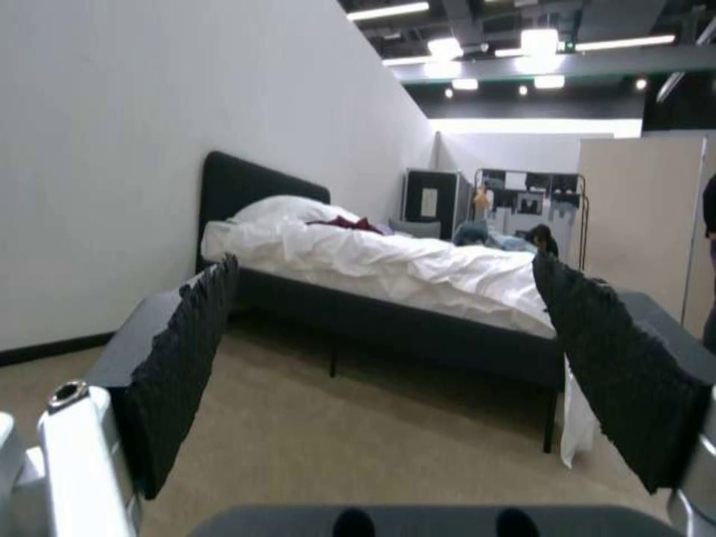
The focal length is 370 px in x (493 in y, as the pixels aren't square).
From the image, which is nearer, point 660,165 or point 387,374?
point 387,374

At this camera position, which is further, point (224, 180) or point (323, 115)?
point (323, 115)

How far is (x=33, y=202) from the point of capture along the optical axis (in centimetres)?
147.1

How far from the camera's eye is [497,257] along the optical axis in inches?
59.76

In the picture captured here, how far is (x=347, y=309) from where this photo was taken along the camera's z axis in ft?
5.789

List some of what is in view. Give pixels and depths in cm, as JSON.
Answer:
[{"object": "bed", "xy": [387, 277], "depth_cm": 166.0}]

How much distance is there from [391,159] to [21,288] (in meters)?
3.972

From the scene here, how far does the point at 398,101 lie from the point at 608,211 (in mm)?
2949

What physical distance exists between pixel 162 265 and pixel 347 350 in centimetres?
109.9

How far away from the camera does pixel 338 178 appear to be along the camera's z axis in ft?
12.028

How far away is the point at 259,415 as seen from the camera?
4.451ft

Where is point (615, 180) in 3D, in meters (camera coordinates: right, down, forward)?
(3.311, -0.788, 4.707)

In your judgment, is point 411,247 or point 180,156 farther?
point 180,156

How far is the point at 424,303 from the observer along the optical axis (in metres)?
1.592

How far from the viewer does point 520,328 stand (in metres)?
1.421

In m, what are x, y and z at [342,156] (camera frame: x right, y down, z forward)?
(-0.175, -0.803, 3.695)

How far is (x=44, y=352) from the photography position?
5.055 feet

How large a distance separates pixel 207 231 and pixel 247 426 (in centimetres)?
121.9
